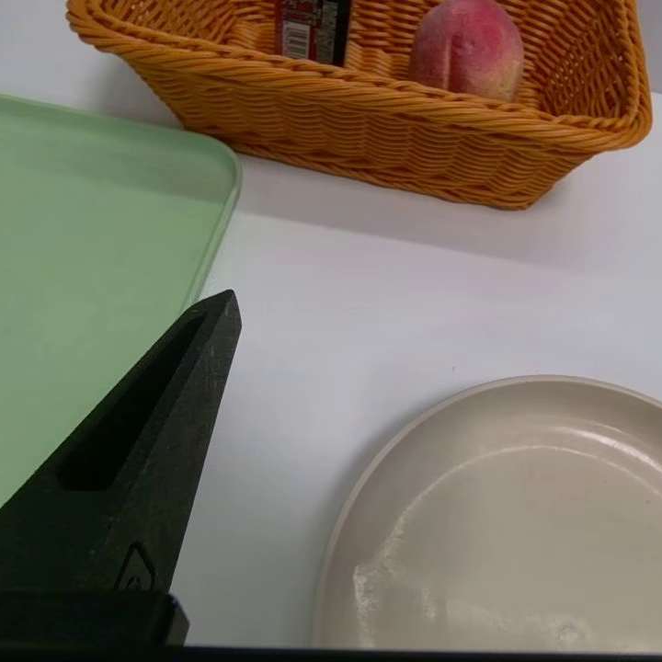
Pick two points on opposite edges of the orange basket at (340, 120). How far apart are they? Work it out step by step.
Physical span ≈ 26.4 cm
Edge pixels: (166, 104), (650, 104)
Apparent span = 650 − 166 = 484 px
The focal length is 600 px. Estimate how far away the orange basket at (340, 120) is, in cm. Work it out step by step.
Distance from the camera = focal length × physical span / apparent span = 600 × 26.4 / 484 = 32.7 cm
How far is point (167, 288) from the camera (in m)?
0.306
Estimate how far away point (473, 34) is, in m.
0.334
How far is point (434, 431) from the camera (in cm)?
25.9
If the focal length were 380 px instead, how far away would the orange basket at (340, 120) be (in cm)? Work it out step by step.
Distance from the camera = focal length × physical span / apparent span = 380 × 26.4 / 484 = 20.7 cm
